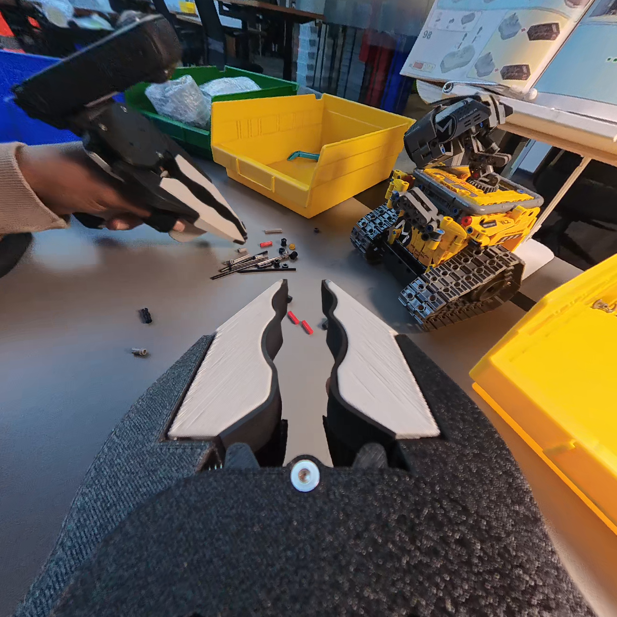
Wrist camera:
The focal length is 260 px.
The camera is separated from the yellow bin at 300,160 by 543 mm.
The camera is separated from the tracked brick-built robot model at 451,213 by 226 mm.
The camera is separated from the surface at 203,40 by 3420 mm.
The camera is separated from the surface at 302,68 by 5000 mm.
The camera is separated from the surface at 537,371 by 247 mm.
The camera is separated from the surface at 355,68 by 4254 mm.
